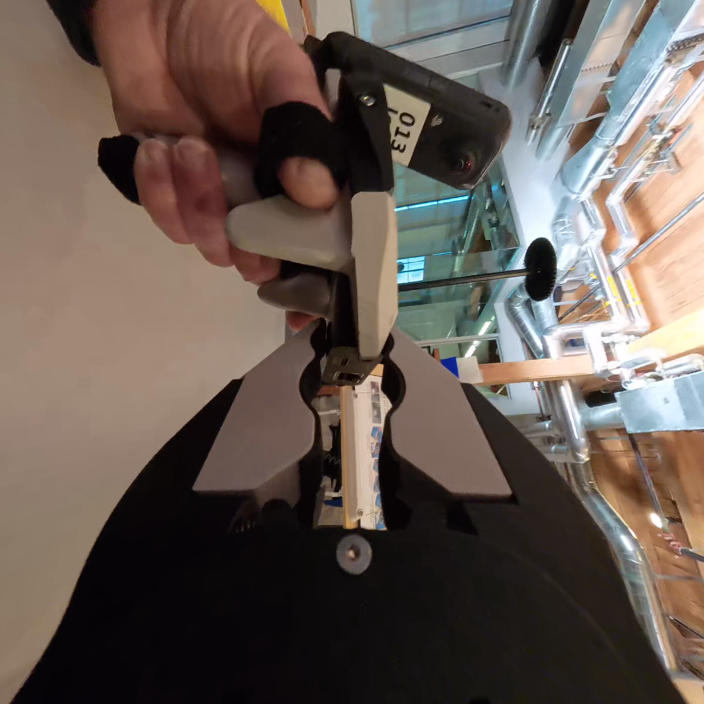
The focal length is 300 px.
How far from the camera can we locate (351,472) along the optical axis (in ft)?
1.625

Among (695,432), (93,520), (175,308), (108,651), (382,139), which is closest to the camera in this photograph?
(108,651)

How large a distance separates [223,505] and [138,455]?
0.306m

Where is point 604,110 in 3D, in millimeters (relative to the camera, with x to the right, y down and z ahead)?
(2635, -2517, 3079)

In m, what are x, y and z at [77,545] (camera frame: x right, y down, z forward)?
(-0.217, 0.153, 0.233)

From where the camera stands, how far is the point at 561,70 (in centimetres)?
292.7

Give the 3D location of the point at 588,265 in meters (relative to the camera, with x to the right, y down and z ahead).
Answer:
(2.710, -0.993, 3.382)

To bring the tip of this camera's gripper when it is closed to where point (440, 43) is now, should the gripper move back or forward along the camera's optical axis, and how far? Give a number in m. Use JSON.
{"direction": "forward", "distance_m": 3.872}

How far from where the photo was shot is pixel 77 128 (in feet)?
0.867

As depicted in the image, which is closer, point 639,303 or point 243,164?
point 243,164

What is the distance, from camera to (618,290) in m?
2.784

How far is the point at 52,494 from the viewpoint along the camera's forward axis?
22.1 cm

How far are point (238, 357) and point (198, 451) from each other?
17.82 inches

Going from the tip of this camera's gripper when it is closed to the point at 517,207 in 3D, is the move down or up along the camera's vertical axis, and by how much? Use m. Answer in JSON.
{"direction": "up", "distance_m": 1.666}

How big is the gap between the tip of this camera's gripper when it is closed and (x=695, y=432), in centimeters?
373.3

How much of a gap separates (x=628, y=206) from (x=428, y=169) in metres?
4.344

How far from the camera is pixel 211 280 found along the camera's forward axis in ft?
1.437

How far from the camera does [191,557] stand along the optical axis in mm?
49

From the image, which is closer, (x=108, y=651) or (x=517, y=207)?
(x=108, y=651)

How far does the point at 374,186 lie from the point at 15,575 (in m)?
0.322

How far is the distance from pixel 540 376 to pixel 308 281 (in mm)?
3161

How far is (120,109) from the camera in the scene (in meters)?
0.136

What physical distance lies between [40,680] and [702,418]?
264.5 centimetres

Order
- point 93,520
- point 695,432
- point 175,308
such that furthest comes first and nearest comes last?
point 695,432
point 175,308
point 93,520

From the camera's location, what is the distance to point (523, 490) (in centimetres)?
6.4

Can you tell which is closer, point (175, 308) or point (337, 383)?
point (337, 383)

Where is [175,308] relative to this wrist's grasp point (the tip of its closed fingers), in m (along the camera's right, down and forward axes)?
(-0.216, -0.038, 0.209)
